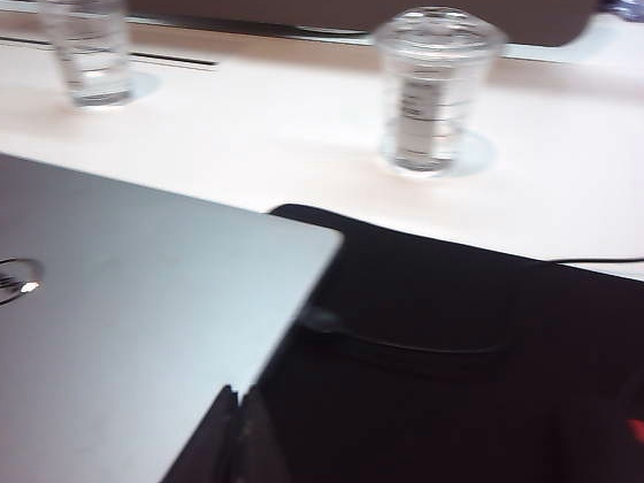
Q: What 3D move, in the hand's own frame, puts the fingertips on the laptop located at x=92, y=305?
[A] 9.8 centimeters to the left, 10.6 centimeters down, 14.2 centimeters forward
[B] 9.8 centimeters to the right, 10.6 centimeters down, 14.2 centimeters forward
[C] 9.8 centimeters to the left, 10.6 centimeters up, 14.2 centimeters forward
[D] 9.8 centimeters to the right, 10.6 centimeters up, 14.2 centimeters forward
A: [A]
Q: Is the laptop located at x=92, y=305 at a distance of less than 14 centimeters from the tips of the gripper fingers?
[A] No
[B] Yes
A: [A]
